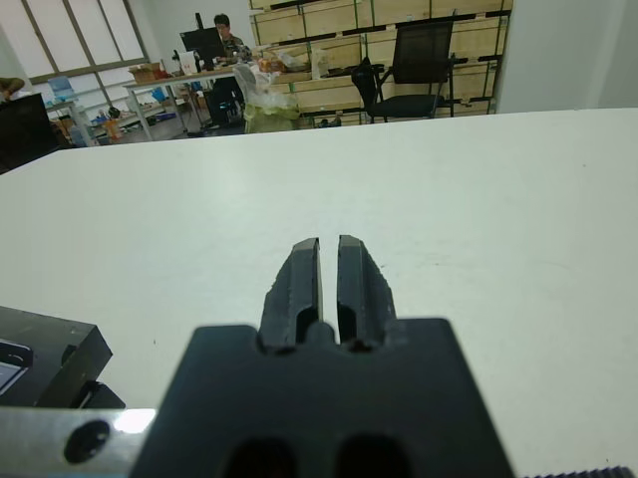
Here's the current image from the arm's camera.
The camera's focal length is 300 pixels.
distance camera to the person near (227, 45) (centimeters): 314
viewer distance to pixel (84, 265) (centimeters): 27
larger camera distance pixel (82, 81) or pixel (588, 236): pixel (82, 81)
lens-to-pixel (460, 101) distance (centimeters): 230
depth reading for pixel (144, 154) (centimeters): 57
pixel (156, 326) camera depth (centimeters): 20
